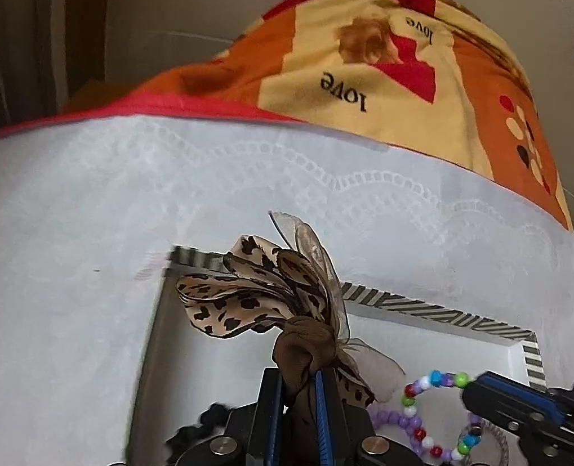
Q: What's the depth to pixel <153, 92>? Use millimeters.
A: About 259 mm from the camera.
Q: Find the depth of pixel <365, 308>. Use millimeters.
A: Roughly 247 mm from the viewpoint.
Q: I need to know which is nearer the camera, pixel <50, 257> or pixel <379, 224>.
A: Pixel <50, 257> is closer.
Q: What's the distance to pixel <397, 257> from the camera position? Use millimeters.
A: It's about 273 mm away.
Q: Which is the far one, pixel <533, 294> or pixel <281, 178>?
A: Pixel <533, 294> lies farther out.
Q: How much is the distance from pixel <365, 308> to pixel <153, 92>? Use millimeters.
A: Somewhere around 244 mm.
